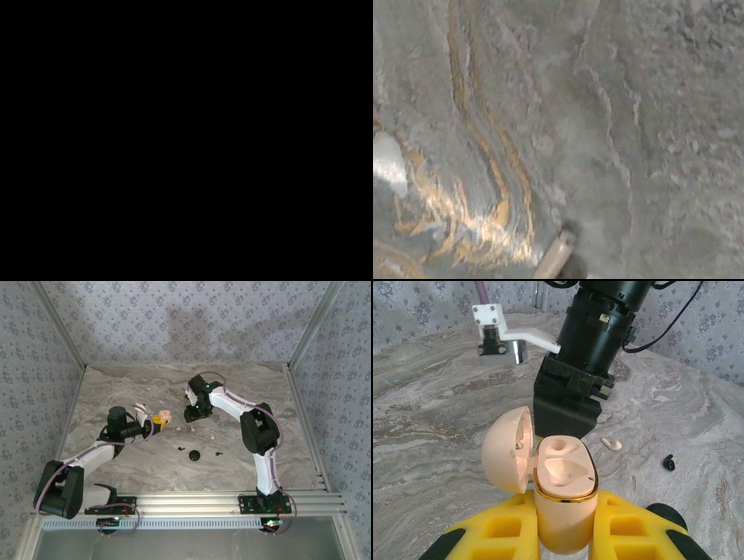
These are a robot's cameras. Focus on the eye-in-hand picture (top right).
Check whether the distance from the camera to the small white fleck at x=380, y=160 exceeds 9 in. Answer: No.
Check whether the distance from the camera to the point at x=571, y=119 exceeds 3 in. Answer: Yes.
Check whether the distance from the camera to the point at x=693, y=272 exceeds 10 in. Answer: No.
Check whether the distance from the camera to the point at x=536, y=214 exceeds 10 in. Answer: No.
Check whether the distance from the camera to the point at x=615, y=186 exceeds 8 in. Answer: No.
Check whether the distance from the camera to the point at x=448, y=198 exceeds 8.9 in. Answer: No.
